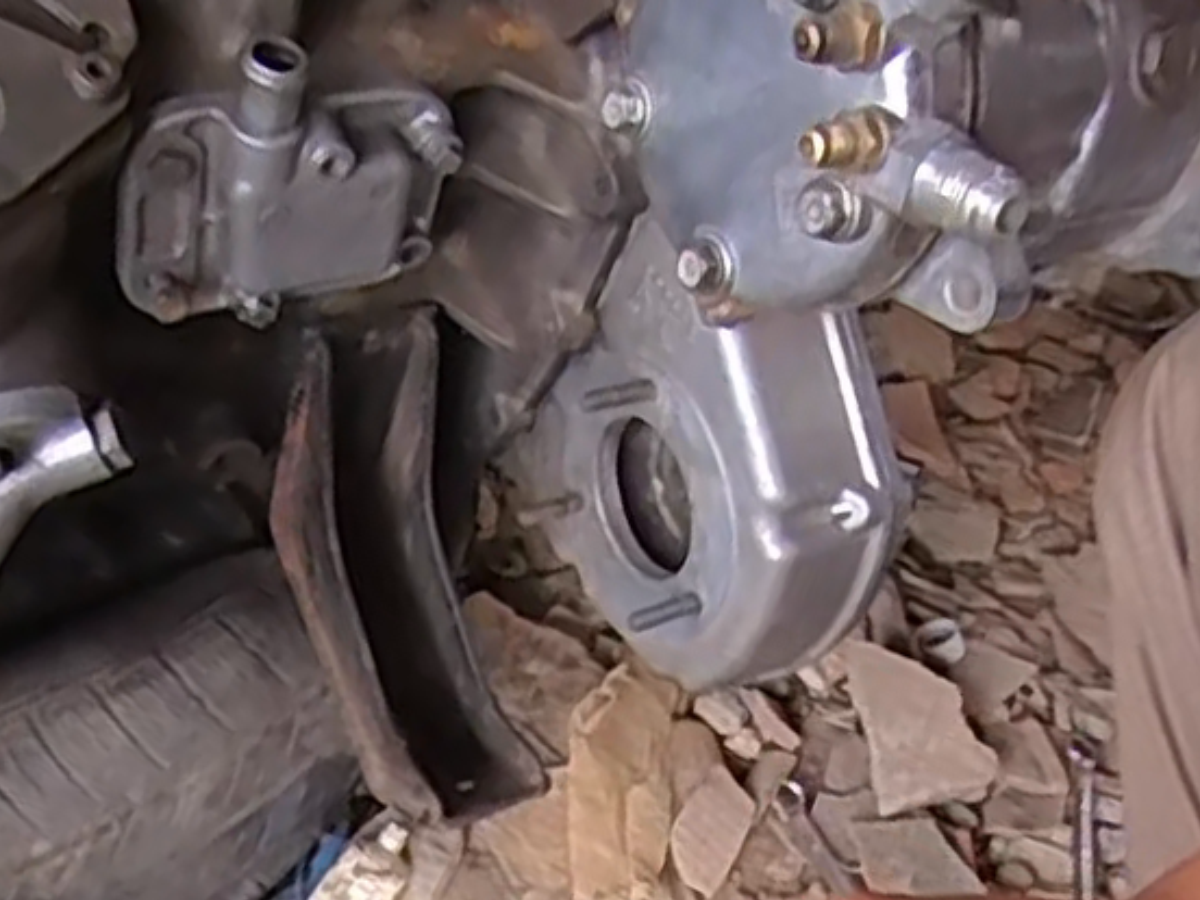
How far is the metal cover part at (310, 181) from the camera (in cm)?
43.9
